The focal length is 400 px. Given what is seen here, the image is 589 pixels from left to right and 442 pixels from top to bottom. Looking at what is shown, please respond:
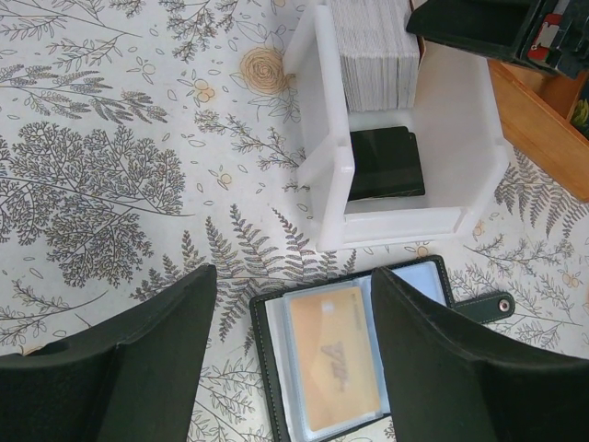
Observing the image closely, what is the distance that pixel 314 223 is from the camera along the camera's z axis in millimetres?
291

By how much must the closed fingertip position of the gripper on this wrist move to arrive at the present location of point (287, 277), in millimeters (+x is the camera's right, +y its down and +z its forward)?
(-5, 19, 130)

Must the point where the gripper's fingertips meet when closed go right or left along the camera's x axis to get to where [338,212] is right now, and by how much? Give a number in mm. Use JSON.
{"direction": "right", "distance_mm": 26}

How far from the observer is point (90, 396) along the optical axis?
0.061 metres

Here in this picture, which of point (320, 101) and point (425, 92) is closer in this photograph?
point (320, 101)

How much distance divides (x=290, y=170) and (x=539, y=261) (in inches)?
9.32

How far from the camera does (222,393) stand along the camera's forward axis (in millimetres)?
252

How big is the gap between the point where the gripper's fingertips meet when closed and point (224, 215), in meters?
0.136

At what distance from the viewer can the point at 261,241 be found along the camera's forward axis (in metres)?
0.278

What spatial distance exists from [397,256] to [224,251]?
132 mm

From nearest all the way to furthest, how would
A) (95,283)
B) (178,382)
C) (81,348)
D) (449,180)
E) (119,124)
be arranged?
(81,348) < (178,382) < (95,283) < (119,124) < (449,180)

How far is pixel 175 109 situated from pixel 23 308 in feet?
0.515

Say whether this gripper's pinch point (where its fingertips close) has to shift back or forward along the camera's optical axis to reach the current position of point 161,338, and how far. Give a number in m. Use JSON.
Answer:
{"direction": "back", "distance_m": 0.057}

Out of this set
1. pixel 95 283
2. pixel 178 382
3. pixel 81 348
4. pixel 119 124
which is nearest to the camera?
pixel 81 348

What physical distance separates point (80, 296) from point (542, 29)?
0.934 ft

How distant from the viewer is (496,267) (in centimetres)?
33.0

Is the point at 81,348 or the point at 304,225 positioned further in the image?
the point at 304,225

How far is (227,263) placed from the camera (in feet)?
0.881

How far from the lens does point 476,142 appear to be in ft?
0.869

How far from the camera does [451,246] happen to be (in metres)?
0.321

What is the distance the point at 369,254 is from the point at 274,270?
74 mm

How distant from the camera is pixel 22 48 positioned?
258 millimetres

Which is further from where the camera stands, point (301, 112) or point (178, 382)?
point (301, 112)

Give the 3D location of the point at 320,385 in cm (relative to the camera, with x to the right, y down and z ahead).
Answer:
(1.7, 10.7, 25.6)

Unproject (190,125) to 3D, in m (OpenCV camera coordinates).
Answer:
(-0.073, -0.067, 0.280)

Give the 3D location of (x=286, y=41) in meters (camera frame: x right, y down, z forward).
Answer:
(-0.006, -0.142, 0.315)

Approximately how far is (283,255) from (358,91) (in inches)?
4.98
